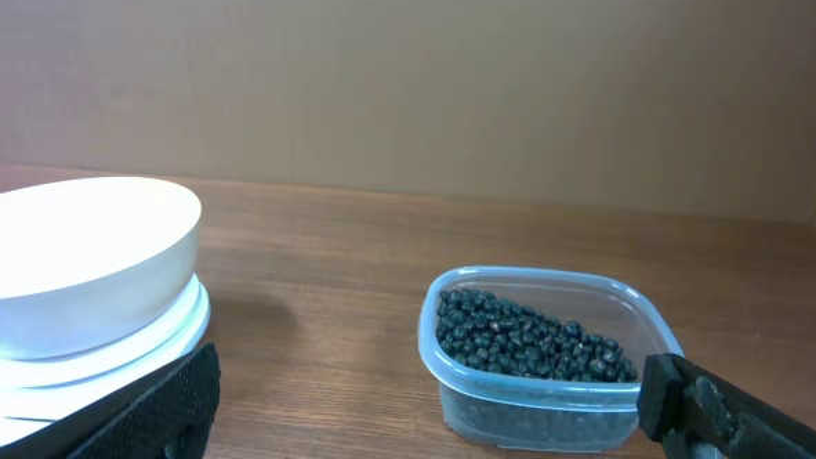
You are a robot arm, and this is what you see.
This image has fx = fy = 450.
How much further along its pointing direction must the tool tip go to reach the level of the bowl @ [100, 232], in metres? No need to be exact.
About 0.25 metres, forward only.
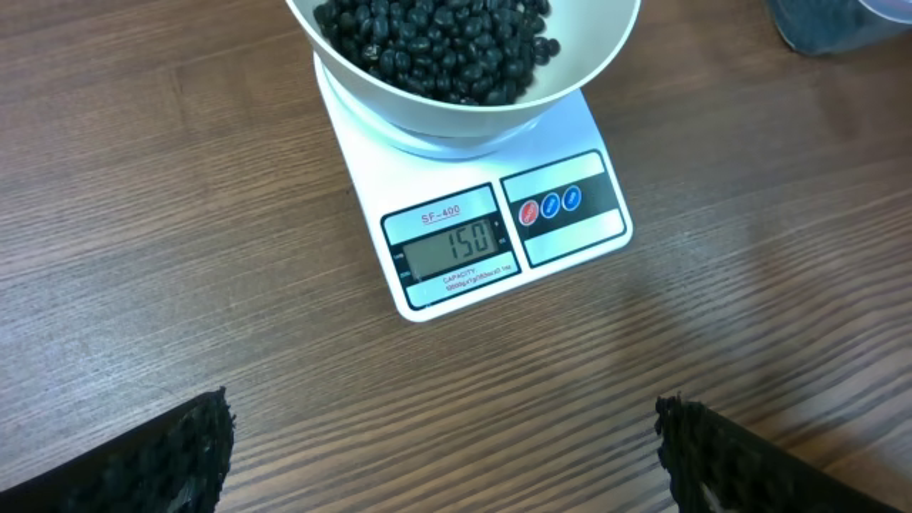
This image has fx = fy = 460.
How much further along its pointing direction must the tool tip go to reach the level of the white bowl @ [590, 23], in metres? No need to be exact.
About 0.20 metres, forward only.
